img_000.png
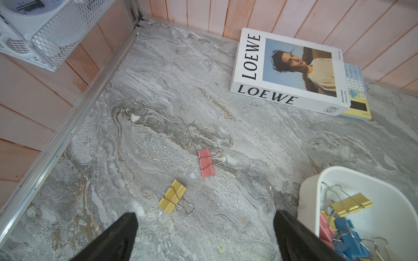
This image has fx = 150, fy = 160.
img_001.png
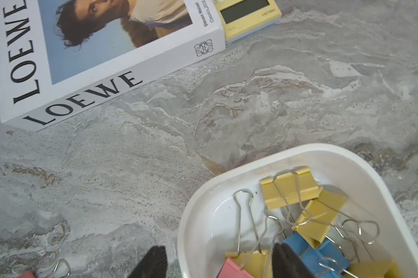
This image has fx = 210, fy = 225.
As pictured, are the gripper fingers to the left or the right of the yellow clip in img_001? left
